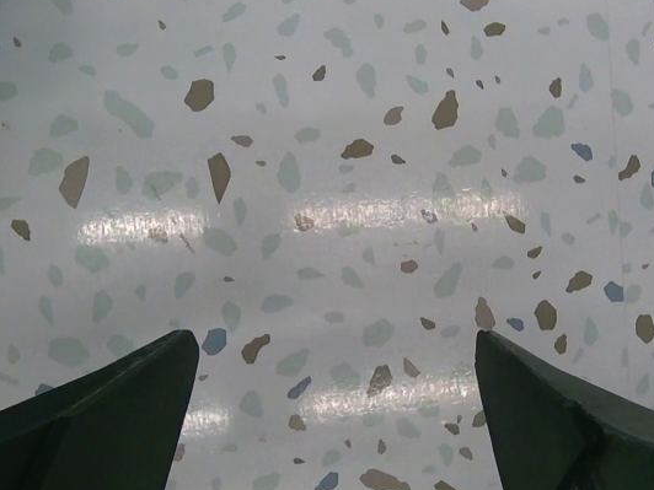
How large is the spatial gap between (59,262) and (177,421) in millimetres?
166

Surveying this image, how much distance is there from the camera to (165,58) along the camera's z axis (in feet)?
0.878

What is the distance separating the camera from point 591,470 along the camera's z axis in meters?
0.072

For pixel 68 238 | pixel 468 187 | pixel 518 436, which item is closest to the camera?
pixel 518 436

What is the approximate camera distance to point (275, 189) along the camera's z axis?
272 millimetres

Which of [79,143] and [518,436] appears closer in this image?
[518,436]

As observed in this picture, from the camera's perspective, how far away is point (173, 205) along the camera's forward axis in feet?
0.872

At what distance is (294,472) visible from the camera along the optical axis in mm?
268

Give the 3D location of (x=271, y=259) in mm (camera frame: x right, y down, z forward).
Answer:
(-31, 8, 270)

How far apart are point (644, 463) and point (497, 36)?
11.13 inches

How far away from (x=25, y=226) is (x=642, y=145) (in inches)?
14.37

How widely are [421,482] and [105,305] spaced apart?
20.5 cm

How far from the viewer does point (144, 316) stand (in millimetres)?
263

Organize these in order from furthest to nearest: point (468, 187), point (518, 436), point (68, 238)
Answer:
point (468, 187) → point (68, 238) → point (518, 436)

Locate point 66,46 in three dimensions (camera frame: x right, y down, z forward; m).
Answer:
(-0.136, -0.104, 0.263)

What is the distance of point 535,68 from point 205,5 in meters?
0.196

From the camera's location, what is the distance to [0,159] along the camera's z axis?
25.8cm

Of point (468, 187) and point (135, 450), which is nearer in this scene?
point (135, 450)

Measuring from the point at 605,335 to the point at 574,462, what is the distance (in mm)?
251

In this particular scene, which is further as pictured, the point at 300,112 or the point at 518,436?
the point at 300,112

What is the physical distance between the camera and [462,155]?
0.927ft

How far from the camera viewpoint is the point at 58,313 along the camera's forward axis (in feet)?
0.850

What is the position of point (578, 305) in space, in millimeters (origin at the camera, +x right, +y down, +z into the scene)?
(157, 38, 287)
